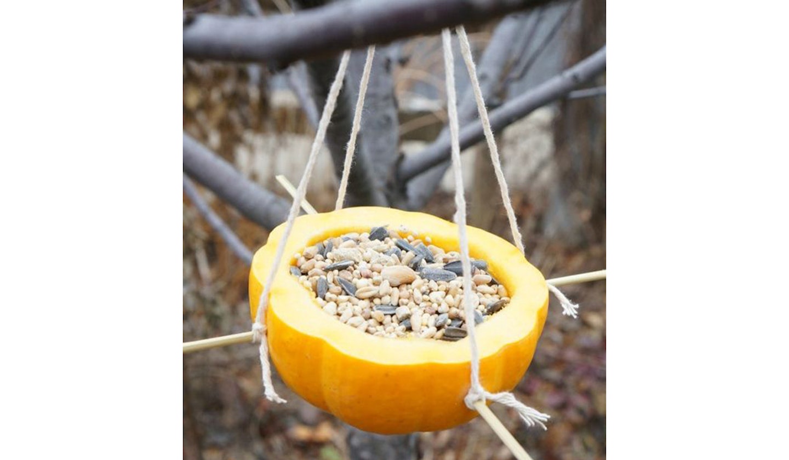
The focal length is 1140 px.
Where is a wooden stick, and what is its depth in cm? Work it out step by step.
Location: (247, 337)
Endpoints: (184, 346), (604, 274)
Apparent size = √((604 − 184)² + (346 − 274)²) = 426 px
Physical size ≈ 20.1 cm
Depth = focal length × physical size / apparent size = 1140 × 20.1 / 426 = 53.8 cm
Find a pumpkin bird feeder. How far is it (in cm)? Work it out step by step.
Location: (385, 348)
Endpoints: (341, 61), (518, 455)
Apparent size = √((518 − 341)² + (455 − 61)²) = 432 px
Physical size ≈ 19.4 cm
Depth = focal length × physical size / apparent size = 1140 × 19.4 / 432 = 51.2 cm
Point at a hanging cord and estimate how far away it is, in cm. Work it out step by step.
Location: (466, 262)
Endpoints: (441, 32), (495, 401)
Apparent size = √((495 − 441)² + (401 − 32)²) = 373 px
Physical size ≈ 15.6 cm
Depth = focal length × physical size / apparent size = 1140 × 15.6 / 373 = 47.7 cm
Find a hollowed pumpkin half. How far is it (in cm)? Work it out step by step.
Location: (389, 361)
Endpoints: (252, 316), (536, 343)
Apparent size = √((536 − 252)² + (343 − 316)²) = 285 px
Physical size ≈ 12.5 cm
Depth = focal length × physical size / apparent size = 1140 × 12.5 / 285 = 50.0 cm
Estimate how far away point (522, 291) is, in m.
0.53
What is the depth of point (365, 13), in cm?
34.5
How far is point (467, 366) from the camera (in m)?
0.48
